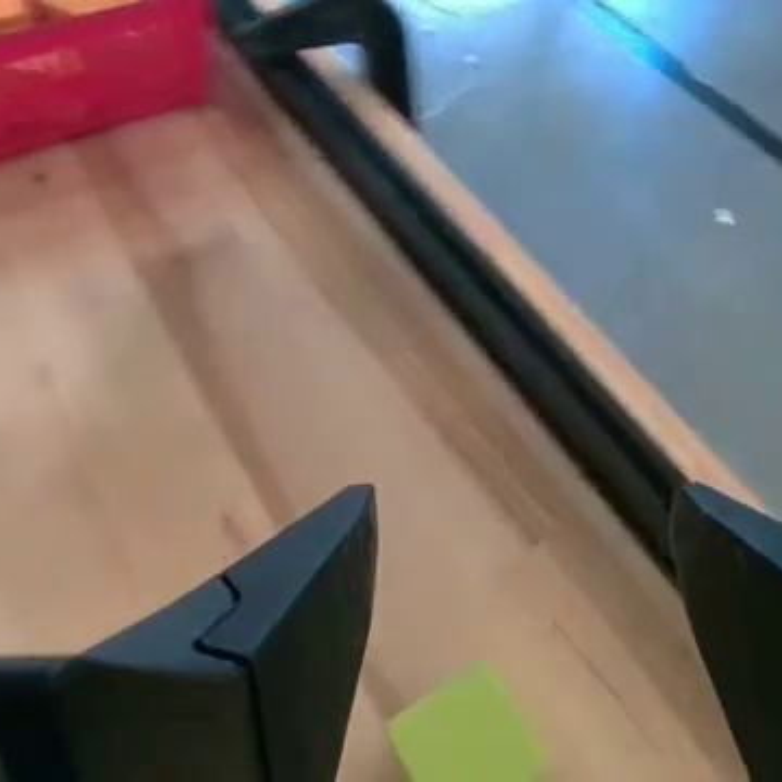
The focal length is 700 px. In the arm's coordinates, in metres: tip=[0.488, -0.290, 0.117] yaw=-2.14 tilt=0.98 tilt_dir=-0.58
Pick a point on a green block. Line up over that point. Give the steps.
Green block: at (468, 728)
Spot straight below the gripper: (497, 666)
Error right in the image ≈ -0.008 m
Error up in the image ≈ -0.015 m
Image right, in the arm's axes = (cos(yaw), sin(yaw)) = (cos(-2.14), sin(-2.14)) = (-0.539, -0.842)
Image up, in the arm's axes = (-sin(yaw), cos(yaw)) = (0.842, -0.539)
Move = error right × image right + error up × image up = -0.008 × (-0.539, -0.842) + (-0.015) × (0.842, -0.539) = (-0.008, 0.015) m
Target = tip + move = (0.488, -0.290) + (-0.008, 0.015) = (0.480, -0.275) m
Distance to move = √((-0.008)² + 0.015²) = 0.017 m
Lined up before the move (within 0.02 m)? 0.017 < 0.02, so yes
